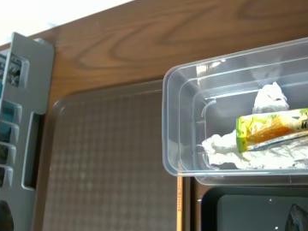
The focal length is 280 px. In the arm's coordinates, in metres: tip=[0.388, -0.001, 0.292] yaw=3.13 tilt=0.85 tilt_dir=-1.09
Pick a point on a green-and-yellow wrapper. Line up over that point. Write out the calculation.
Green-and-yellow wrapper: at (300, 124)
Going straight down, the gripper lands at: (260, 214)
Error right in the image ≈ 0.058 m
Error up in the image ≈ 0.100 m
Image right, in the arm's axes = (cos(yaw), sin(yaw)) = (cos(3.13), sin(3.13)) = (-1.000, 0.012)
Image up, in the arm's axes = (-sin(yaw), cos(yaw)) = (-0.012, -1.000)
Move = error right × image right + error up × image up = 0.058 × (-1.000, 0.012) + 0.100 × (-0.012, -1.000) = (-0.059, -0.099) m
Target = tip + move = (0.388, -0.001) + (-0.059, -0.099) = (0.329, -0.100) m
Length of the move = √((-0.059)² + (-0.099)²) = 0.115 m
Lined up before the move (within 0.02 m)? 0.115 ≥ 0.02, so no
